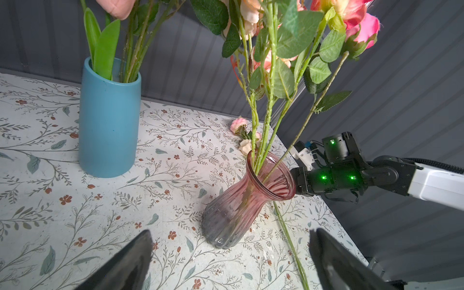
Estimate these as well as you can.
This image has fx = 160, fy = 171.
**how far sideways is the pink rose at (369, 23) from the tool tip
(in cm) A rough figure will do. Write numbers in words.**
Right by twenty-one centimetres

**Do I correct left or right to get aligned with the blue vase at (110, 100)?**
Left

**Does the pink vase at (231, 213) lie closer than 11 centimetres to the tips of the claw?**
No

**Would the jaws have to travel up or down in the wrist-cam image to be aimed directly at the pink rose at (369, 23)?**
Up

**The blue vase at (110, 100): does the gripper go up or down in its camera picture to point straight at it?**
Up

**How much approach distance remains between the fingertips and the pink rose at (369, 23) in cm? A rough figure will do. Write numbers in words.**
Twenty-three centimetres

